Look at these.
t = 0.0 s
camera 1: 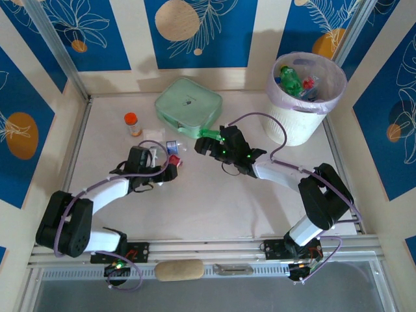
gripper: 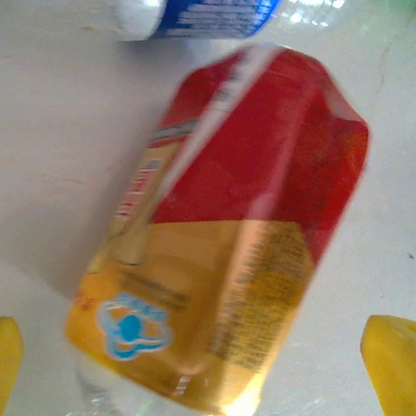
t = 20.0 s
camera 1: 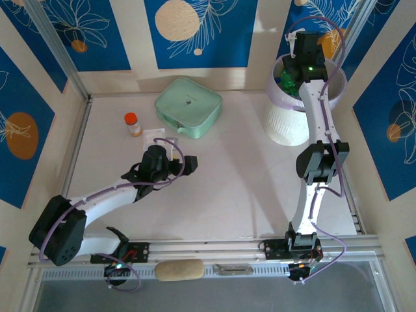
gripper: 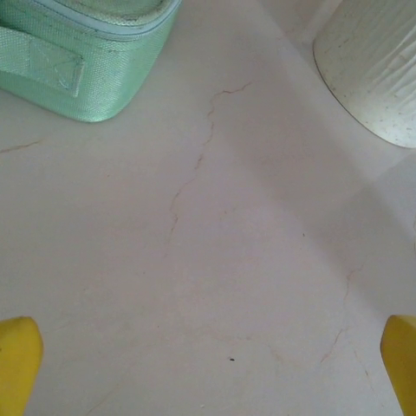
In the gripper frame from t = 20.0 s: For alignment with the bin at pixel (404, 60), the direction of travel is right.
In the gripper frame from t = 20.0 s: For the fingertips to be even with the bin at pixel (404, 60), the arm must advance 32 centimeters.
